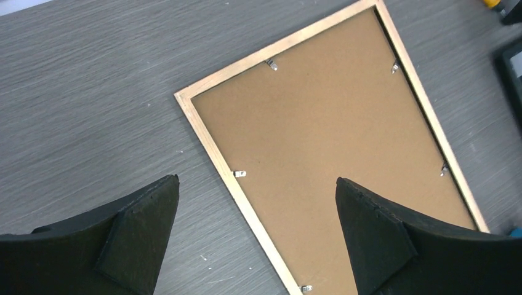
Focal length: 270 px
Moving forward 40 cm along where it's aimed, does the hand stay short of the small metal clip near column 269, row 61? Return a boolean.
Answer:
false
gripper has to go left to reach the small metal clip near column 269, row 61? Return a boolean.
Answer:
false
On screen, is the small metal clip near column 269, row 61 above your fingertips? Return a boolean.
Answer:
true
